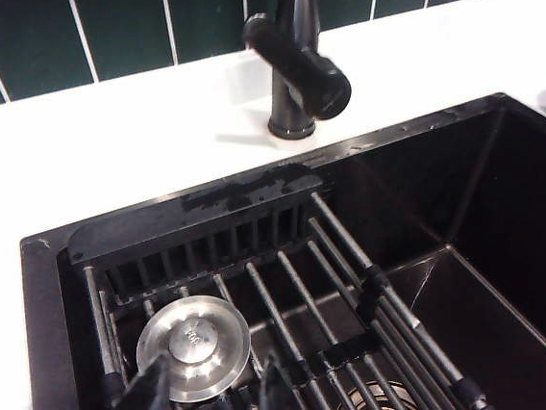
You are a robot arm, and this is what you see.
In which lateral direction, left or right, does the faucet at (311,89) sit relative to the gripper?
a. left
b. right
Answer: b
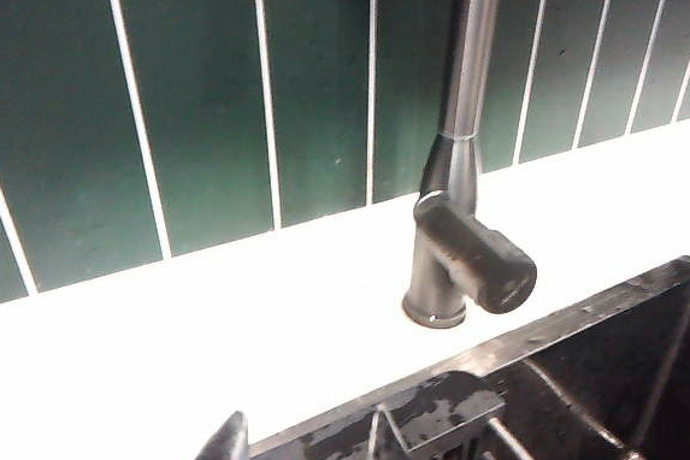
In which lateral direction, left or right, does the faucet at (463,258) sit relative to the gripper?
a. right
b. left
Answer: a
